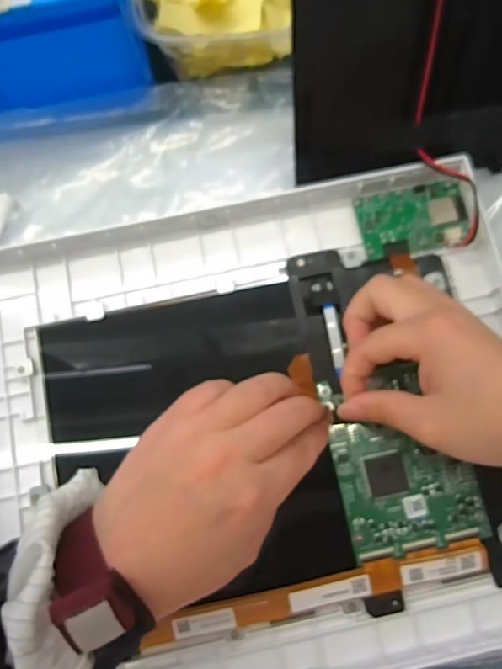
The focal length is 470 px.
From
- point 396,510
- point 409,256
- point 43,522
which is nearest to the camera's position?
point 43,522

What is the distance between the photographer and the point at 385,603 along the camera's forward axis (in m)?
0.225

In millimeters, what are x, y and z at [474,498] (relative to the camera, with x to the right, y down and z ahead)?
(115, 84, 230)

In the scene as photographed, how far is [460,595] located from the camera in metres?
0.227

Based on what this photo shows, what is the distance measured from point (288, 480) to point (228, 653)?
0.351 feet

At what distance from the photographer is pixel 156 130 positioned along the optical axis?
30.2cm

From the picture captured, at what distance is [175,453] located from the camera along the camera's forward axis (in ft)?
0.636

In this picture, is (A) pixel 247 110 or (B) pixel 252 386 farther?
(A) pixel 247 110

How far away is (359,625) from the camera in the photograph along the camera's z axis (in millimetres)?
227

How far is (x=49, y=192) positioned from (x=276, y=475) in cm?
22.1

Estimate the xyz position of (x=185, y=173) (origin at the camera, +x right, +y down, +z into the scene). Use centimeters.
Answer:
(-3.9, -9.7, 29.9)

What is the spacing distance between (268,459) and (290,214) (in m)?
0.153

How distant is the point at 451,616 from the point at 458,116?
26.5 centimetres

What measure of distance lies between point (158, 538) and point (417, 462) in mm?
134

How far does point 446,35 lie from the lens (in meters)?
0.227

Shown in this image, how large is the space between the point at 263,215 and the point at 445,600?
0.232 meters

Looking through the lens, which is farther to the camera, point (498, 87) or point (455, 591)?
point (498, 87)

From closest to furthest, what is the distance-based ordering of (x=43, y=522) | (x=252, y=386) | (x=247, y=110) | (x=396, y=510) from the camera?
1. (x=43, y=522)
2. (x=252, y=386)
3. (x=396, y=510)
4. (x=247, y=110)

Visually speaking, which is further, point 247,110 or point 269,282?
point 247,110

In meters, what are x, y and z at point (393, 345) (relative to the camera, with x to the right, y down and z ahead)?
(0.065, 0.005, 0.209)

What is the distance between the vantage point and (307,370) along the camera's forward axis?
0.257m

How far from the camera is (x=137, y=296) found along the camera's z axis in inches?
10.95

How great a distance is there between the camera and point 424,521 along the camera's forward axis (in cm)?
22.9
